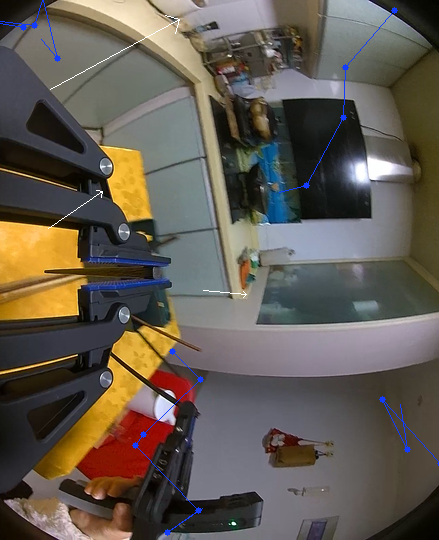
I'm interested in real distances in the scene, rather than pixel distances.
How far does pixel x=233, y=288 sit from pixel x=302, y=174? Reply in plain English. From pixel x=302, y=174 to pixel x=233, y=288 it is 841 mm.
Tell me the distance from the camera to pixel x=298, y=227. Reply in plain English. Pixel x=298, y=227 has a depth from the camera of 1412 mm.
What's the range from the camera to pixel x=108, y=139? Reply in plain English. The depth of pixel x=108, y=139 is 1001 mm.
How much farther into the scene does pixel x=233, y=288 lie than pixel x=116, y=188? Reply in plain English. Depth-wise, pixel x=233, y=288 exceeds pixel x=116, y=188 by 652 mm.
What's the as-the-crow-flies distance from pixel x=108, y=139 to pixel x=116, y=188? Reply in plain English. The actual distance between pixel x=108, y=139 and pixel x=116, y=188 is close to 913 mm.
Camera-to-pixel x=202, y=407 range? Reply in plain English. Pixel x=202, y=407 appears at a camera distance of 1865 mm.
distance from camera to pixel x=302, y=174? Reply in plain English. The distance from the camera to pixel x=302, y=174 is 1148 mm.
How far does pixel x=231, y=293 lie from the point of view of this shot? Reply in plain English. Pixel x=231, y=293 appears at a camera distance of 1130 mm.
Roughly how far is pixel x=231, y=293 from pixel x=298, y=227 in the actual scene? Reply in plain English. Taking depth into account, pixel x=231, y=293 and pixel x=298, y=227 are 730 mm apart.
